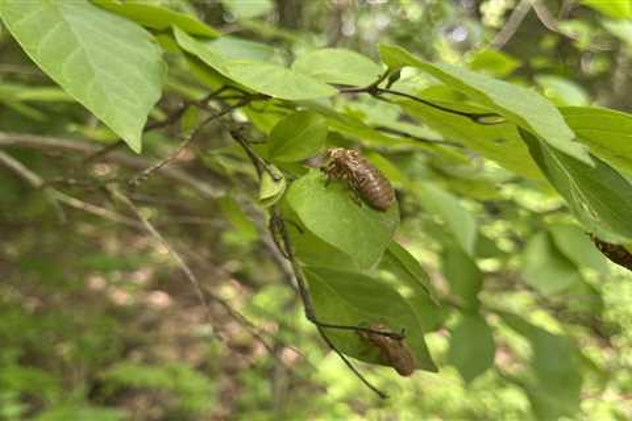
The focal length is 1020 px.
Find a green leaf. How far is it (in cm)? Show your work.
Position in the image: (498, 100)
Edges: (382, 45), (587, 153)
Size in pixels = sqrt((587 - 382)^2 + (153 - 45)^2) = 232 px
Physical size: about 6.2 cm
Distance from the camera = focal length * physical size / size in pixels = 1020 * 6.2 / 232 = 27.3 cm
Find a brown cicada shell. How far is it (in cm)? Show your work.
Position in the image: (360, 176)
Edges: (327, 150), (393, 203)
Size in pixels = sqrt((393 - 327)^2 + (203 - 150)^2) = 85 px
Physical size: about 2.6 cm
Distance from the camera = focal length * physical size / size in pixels = 1020 * 2.6 / 85 = 31.2 cm
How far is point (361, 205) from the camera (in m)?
0.314
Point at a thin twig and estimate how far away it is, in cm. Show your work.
Position in the image: (310, 303)
Edges: (271, 219), (382, 397)
Size in pixels = sqrt((382 - 271)^2 + (397 - 219)^2) = 210 px
Physical size: about 6.9 cm
Distance from the camera = focal length * physical size / size in pixels = 1020 * 6.9 / 210 = 33.5 cm
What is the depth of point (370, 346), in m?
0.340
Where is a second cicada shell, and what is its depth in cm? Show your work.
Position in the image: (391, 351)
Edges: (358, 332), (414, 371)
Size in pixels = sqrt((414 - 358)^2 + (371 - 332)^2) = 68 px
Physical size: about 2.2 cm
Distance from the camera = focal length * physical size / size in pixels = 1020 * 2.2 / 68 = 33.0 cm
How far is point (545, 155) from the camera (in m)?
0.292
